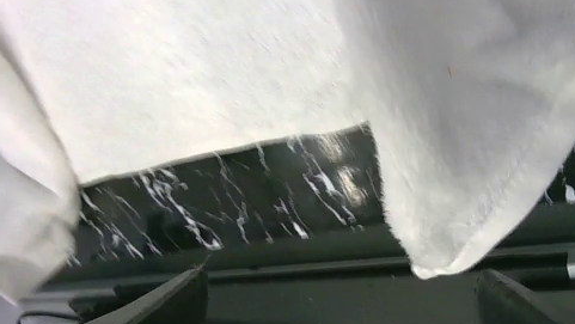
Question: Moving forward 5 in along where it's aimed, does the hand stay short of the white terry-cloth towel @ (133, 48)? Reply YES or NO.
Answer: YES

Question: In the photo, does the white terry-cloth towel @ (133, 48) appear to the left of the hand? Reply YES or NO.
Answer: YES

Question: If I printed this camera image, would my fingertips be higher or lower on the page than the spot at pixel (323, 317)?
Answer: higher

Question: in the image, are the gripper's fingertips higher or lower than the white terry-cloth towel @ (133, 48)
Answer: lower

